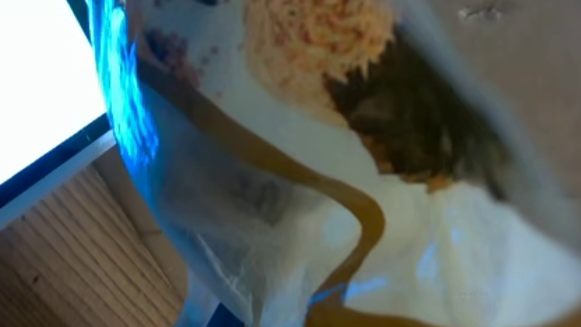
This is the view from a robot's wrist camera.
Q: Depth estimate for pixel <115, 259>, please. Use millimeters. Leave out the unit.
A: 276
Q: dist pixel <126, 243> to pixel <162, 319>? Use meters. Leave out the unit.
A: 0.062
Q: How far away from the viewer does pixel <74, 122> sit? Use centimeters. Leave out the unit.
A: 16.4
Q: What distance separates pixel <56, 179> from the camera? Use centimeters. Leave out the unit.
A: 15.8
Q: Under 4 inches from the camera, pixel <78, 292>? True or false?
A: false
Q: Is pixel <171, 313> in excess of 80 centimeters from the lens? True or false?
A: false
